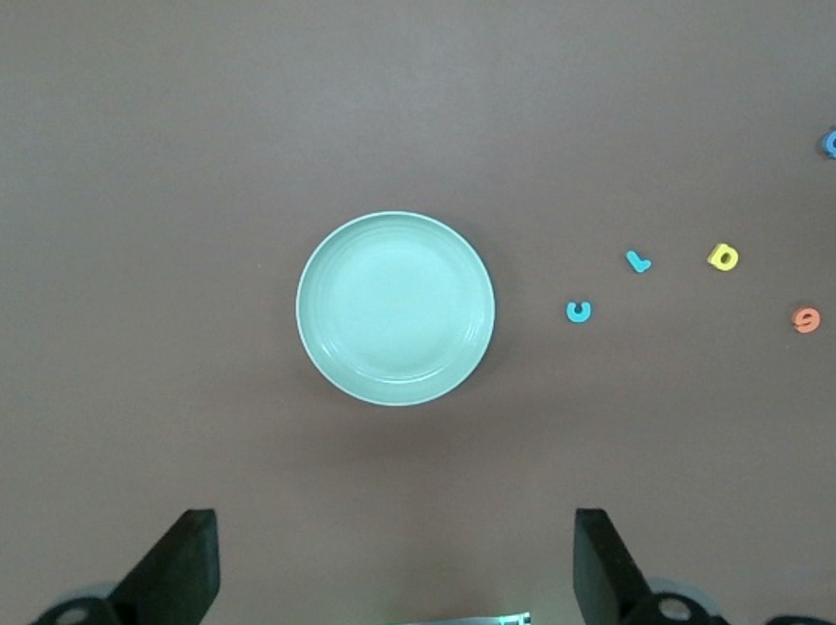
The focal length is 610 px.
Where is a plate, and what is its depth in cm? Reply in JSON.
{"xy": [394, 296], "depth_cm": 61.9}
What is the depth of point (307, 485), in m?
0.661
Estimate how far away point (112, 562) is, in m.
0.676
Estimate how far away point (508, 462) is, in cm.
65.6
